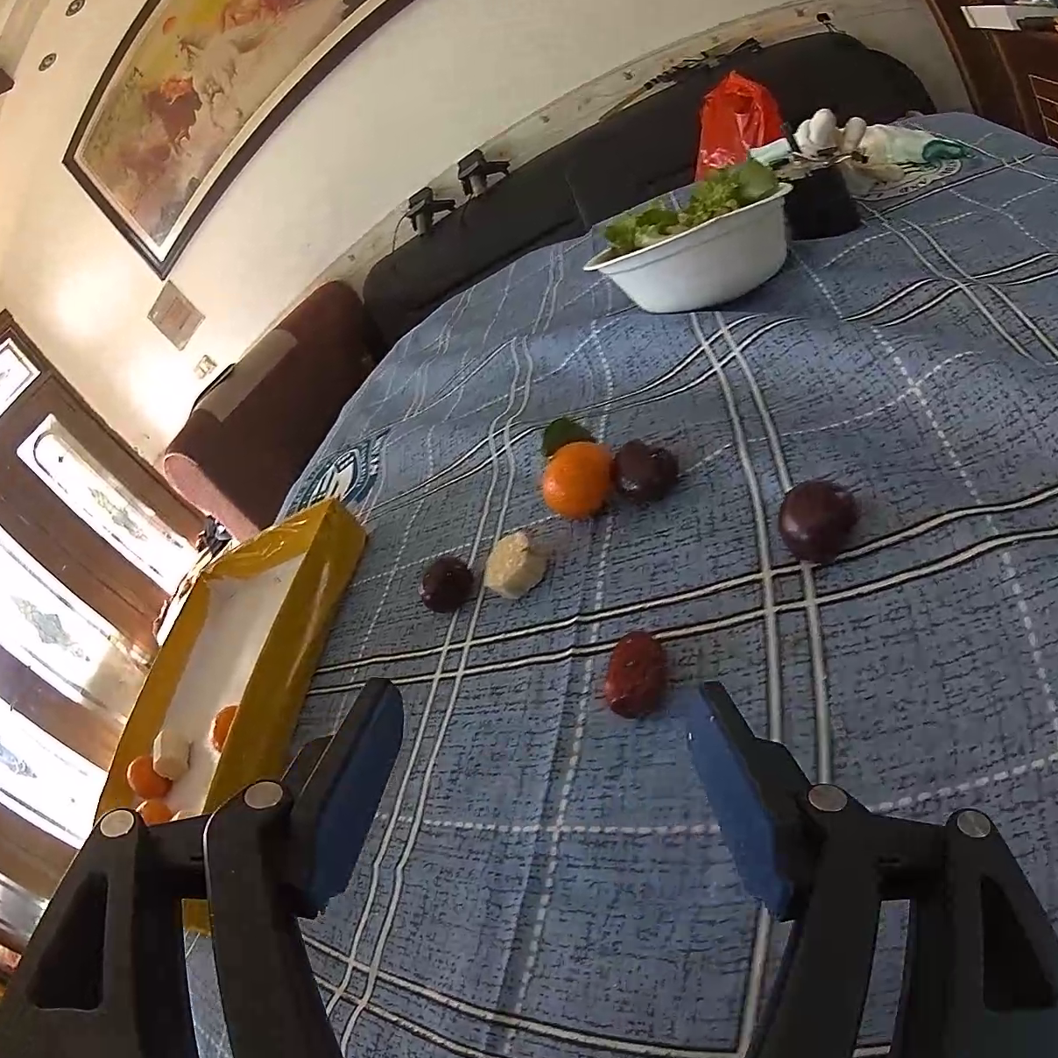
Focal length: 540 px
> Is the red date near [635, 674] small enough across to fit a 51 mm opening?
Yep
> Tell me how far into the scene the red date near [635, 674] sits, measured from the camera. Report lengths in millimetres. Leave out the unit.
173
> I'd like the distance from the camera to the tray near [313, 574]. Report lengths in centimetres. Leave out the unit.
33.9
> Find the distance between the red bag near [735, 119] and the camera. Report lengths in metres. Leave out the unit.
0.735
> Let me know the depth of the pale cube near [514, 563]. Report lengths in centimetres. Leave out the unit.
24.6
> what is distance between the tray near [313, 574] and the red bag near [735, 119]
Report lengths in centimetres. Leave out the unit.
106.3
